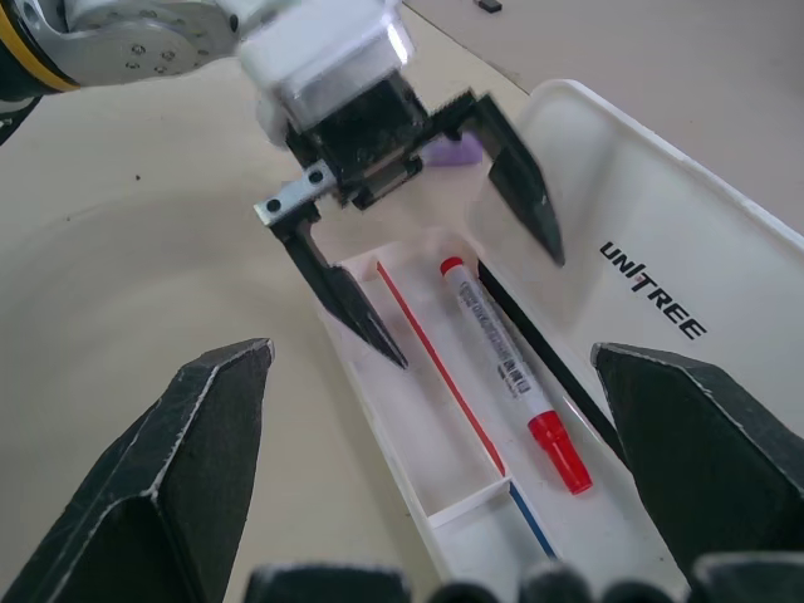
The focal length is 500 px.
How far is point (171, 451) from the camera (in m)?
0.061
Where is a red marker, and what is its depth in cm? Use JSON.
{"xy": [545, 426], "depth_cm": 20.4}
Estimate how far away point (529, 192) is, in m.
0.198
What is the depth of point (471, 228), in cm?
27.1
